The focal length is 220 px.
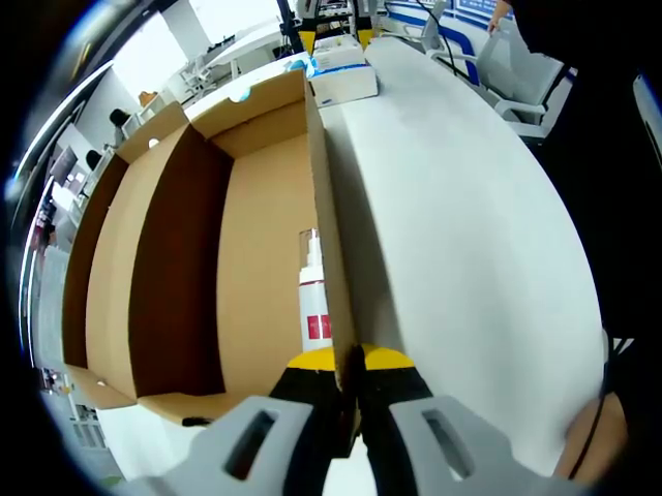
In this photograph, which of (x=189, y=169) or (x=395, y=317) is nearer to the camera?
(x=395, y=317)

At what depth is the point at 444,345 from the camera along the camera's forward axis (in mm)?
141

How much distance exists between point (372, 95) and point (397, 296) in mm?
283

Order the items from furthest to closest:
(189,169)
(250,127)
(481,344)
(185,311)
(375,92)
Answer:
(375,92)
(250,127)
(189,169)
(185,311)
(481,344)

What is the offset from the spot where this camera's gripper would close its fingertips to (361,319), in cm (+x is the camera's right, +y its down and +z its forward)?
(1.6, 0.2, 3.6)

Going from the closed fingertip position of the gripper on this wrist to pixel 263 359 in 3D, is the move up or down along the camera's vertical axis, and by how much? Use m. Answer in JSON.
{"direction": "down", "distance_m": 0.041}

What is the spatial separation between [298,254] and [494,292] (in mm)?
172

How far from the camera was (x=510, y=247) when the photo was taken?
0.156m

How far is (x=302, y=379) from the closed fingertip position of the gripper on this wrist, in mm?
53

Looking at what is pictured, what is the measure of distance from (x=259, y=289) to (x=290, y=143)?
0.185 meters

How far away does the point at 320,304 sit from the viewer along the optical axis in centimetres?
13.8

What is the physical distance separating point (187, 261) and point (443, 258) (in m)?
0.237

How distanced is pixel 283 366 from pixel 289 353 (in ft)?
0.040

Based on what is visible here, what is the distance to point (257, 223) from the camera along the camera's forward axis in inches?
8.28

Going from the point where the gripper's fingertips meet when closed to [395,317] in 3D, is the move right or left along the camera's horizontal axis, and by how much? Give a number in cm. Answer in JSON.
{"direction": "right", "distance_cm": 4.2}

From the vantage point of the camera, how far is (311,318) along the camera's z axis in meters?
0.135

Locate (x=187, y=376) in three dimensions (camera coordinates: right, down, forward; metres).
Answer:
(-0.137, 0.111, 0.130)

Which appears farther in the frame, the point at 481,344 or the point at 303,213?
the point at 303,213

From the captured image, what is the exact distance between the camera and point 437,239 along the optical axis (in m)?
0.173

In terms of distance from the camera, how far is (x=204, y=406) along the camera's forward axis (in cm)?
9.9

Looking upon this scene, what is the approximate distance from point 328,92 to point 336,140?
0.296ft

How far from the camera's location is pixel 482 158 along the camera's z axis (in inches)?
7.69

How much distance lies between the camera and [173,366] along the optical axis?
4.74 inches

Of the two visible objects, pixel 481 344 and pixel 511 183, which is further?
pixel 511 183

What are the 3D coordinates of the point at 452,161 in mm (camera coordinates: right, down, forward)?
(116, -96, 199)

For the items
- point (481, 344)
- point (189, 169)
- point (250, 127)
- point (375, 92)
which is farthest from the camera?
point (375, 92)

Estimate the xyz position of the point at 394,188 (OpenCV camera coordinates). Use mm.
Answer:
(48, -59, 198)
